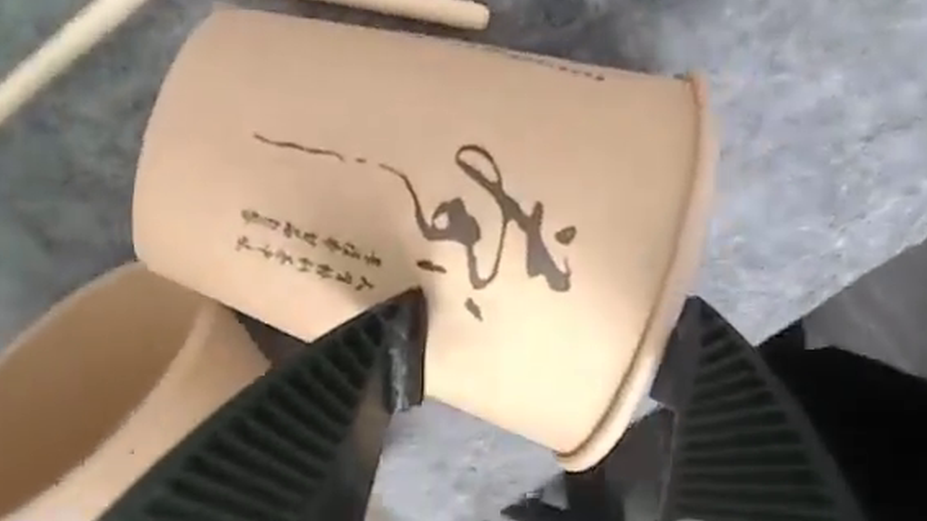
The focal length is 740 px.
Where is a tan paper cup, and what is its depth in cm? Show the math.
Location: (334, 167)
Edges: (135, 195), (689, 283)
Size in pixels = sqrt((689 - 135)^2 + (283 - 195)^2) = 561 px
Real size: about 10.6 cm
Distance from the camera = focal length * real size / size in pixels = 740 * 10.6 / 561 = 14.0 cm
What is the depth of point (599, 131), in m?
0.122
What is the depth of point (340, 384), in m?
0.104
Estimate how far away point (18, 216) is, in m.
0.180
